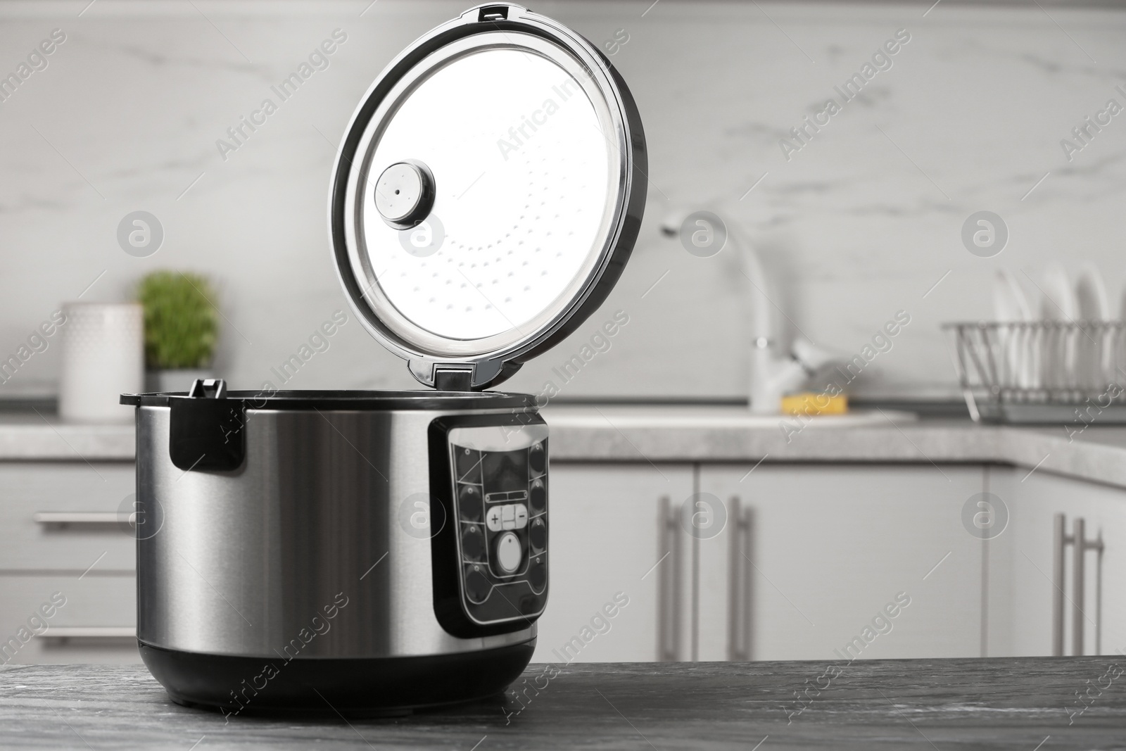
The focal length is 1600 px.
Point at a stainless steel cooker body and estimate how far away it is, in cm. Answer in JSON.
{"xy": [340, 544], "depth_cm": 92.4}
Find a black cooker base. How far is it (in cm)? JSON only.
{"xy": [333, 680], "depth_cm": 93.3}
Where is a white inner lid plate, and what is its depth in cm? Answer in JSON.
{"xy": [492, 197], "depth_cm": 113.4}
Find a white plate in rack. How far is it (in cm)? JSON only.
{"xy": [1090, 331], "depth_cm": 291.0}
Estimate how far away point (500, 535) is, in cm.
98.0
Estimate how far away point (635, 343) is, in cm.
334.6
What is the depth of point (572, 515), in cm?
256.5
